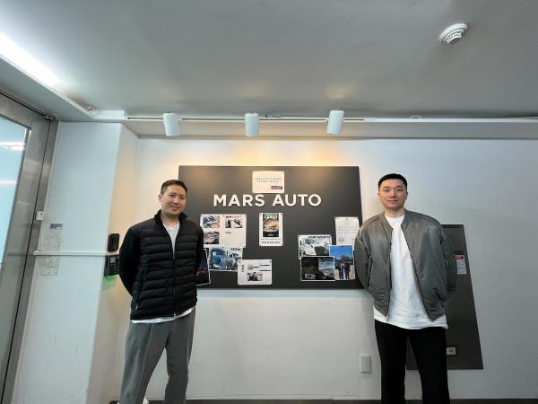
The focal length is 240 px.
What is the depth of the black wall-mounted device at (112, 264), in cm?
197.0
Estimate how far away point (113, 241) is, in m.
2.004
